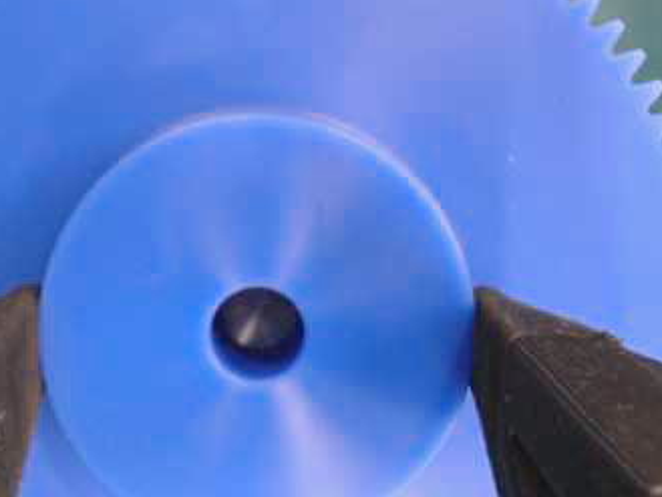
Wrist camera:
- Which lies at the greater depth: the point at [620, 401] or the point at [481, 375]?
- The point at [481, 375].
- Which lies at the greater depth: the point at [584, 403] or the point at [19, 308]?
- The point at [19, 308].
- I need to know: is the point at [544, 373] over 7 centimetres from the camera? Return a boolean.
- True
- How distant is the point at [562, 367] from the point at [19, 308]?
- 6.2 centimetres.
